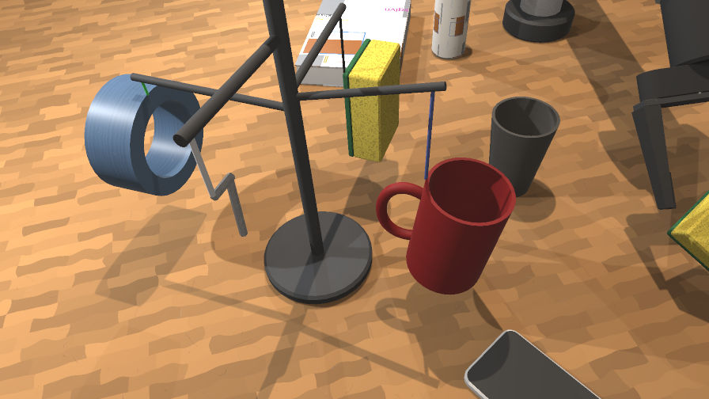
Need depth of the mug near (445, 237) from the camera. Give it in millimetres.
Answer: About 387 mm from the camera.
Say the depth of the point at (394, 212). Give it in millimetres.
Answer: It's about 576 mm away.
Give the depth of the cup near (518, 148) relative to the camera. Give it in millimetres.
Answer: About 515 mm from the camera.
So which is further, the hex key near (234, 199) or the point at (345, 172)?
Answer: Probably the point at (345, 172).
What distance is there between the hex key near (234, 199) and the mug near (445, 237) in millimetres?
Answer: roughly 165 mm
